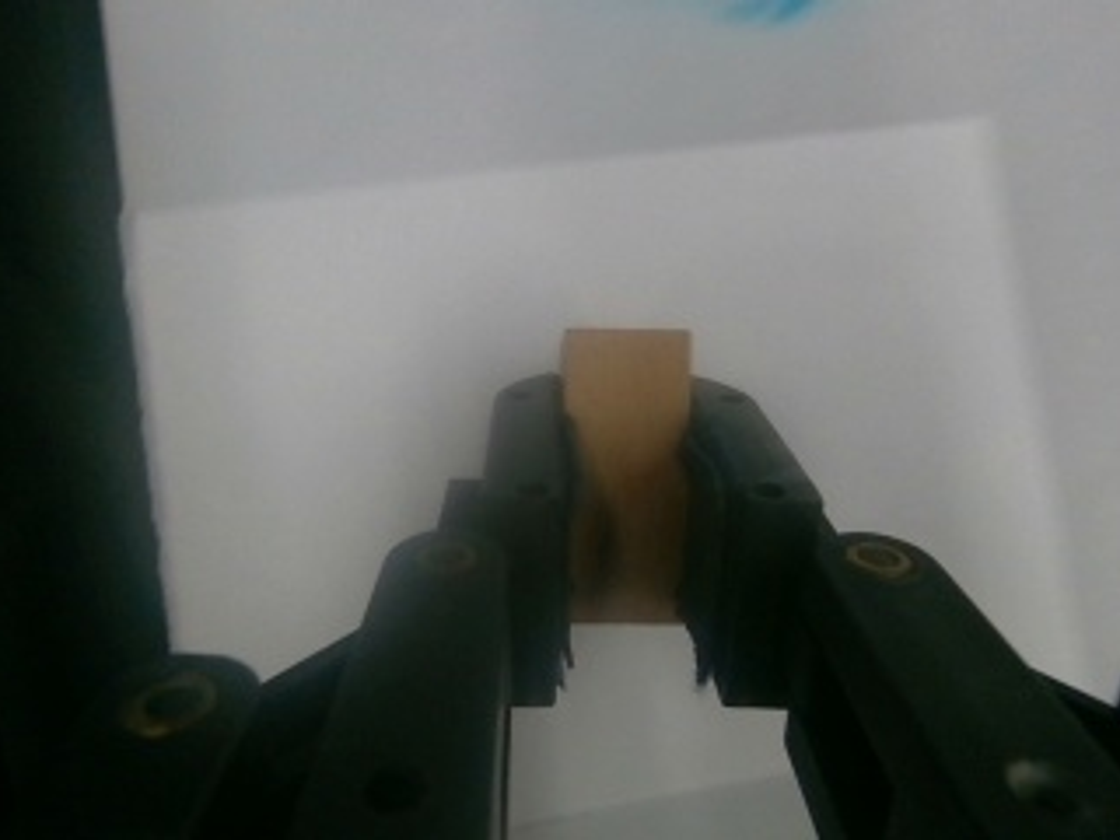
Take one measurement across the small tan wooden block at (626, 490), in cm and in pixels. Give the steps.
Real size ≈ 3.6 cm
Edges: (626, 330), (626, 621)
Apparent size = 621 - 330 = 291 px
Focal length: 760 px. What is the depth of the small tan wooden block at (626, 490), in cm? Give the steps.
Depth = focal length * real size / apparent size = 760 * 3.6 / 291 = 9.4 cm
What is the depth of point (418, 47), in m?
0.128
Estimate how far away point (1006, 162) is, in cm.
13.5
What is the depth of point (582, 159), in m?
0.129
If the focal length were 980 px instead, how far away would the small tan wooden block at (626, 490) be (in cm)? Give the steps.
Depth = focal length * real size / apparent size = 980 * 3.6 / 291 = 12.1 cm
